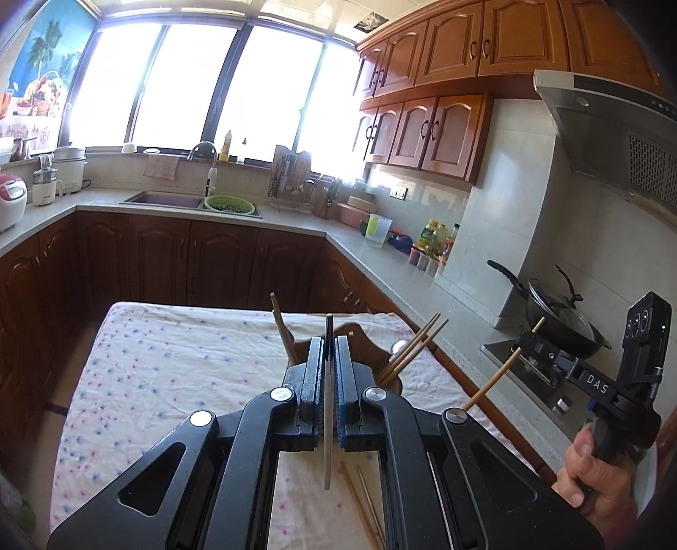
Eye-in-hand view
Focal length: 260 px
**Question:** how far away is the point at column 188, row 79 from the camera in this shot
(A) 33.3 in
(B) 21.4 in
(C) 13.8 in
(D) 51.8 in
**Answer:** (D) 51.8 in

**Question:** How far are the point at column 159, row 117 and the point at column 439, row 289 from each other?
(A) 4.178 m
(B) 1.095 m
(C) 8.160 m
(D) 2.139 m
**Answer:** (D) 2.139 m

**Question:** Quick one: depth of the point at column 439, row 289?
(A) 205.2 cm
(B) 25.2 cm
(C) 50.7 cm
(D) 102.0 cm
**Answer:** (D) 102.0 cm

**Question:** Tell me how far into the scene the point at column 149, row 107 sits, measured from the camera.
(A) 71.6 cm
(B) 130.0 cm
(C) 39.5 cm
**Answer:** (B) 130.0 cm

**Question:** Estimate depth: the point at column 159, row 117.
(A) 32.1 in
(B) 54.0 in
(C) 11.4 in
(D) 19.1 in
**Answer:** (B) 54.0 in

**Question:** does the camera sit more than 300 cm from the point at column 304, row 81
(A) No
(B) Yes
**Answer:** (A) No

